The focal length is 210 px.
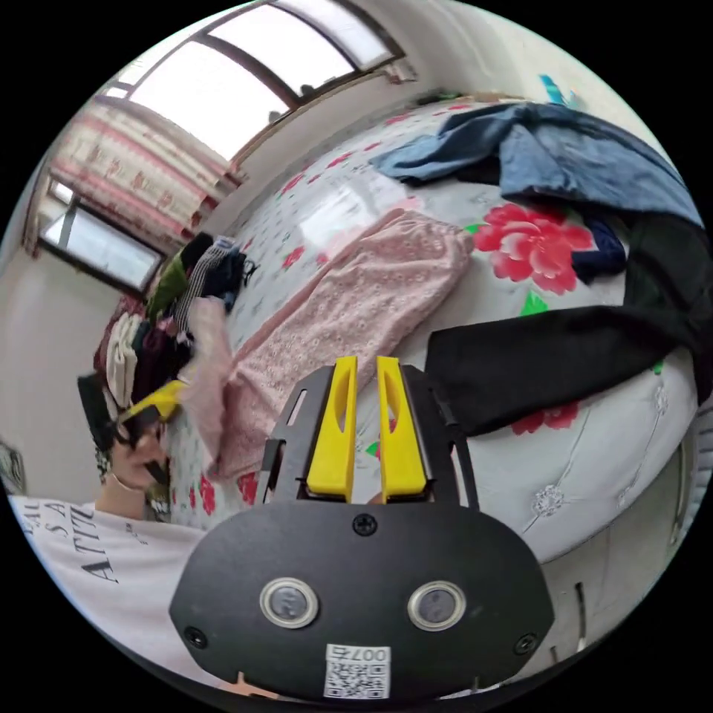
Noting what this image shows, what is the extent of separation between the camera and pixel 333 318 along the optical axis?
1.271 ft

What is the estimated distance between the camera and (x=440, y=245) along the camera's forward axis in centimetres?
26.9

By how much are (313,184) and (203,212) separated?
1.272 meters

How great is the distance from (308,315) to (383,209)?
355 millimetres

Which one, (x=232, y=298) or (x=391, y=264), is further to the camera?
(x=232, y=298)

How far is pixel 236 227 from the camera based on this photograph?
1461mm

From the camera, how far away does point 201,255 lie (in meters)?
0.697

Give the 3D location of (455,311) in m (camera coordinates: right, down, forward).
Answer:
(0.147, -0.076, 0.286)

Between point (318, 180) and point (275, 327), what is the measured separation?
0.945 metres

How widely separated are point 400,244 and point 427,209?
0.637 ft

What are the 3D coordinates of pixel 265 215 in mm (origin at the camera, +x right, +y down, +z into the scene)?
(-599, -959, 1088)

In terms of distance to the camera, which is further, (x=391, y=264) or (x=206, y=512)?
(x=206, y=512)

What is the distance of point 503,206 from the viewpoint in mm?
287

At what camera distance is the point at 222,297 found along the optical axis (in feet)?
2.459

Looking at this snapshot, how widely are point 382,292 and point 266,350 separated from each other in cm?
30.6

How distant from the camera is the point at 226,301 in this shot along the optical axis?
0.743m

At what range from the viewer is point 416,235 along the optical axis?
0.283 meters

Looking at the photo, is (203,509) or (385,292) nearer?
(385,292)

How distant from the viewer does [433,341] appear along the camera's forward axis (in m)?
0.279

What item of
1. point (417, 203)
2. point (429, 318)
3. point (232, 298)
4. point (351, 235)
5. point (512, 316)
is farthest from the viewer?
point (232, 298)

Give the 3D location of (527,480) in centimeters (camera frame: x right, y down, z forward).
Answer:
(19.8, 13.7, 16.8)

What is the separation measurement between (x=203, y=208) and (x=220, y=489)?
212.7cm

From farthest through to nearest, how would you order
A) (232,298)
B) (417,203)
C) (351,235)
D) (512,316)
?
(232,298)
(351,235)
(417,203)
(512,316)
